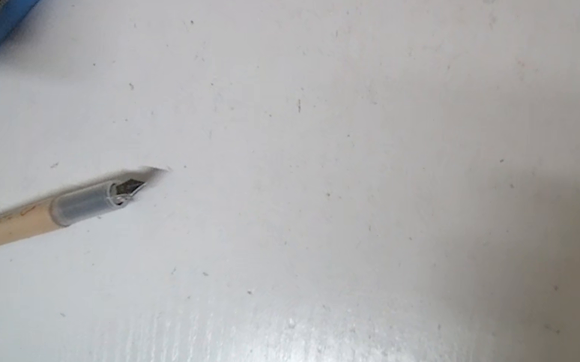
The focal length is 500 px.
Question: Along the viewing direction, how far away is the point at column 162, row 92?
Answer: 0.189m

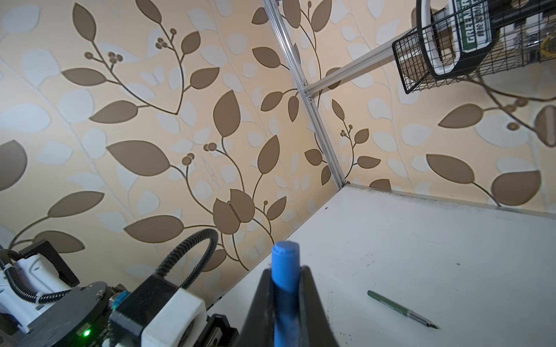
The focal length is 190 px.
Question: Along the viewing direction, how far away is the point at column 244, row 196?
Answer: 0.726m

